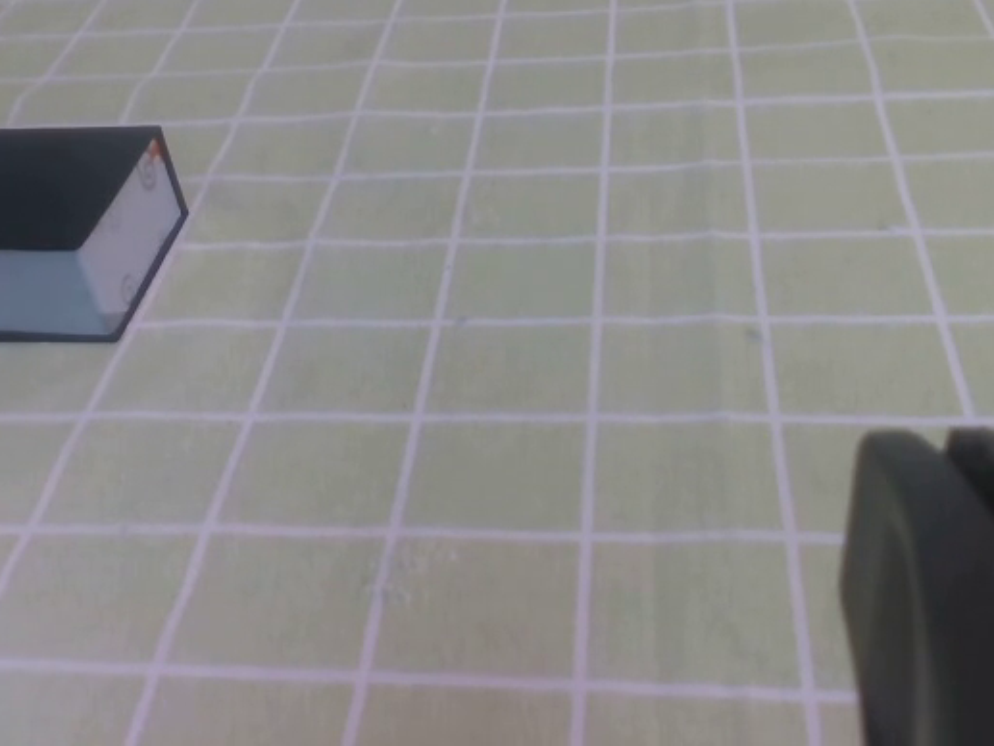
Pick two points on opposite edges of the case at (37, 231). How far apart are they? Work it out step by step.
Physical size ≈ 7.6 cm
Edges: (37, 129), (37, 341)
Size in pixels = 341 − 129 = 212 px
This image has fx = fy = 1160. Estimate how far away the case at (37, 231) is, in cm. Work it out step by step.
Depth = focal length × physical size / size in pixels = 1160 × 7.6 / 212 = 41.6 cm
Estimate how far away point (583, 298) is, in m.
0.375
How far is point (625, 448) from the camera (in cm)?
32.3
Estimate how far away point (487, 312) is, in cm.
37.4
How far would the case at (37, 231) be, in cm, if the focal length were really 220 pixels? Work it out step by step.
Depth = focal length × physical size / size in pixels = 220 × 7.6 / 212 = 7.9 cm
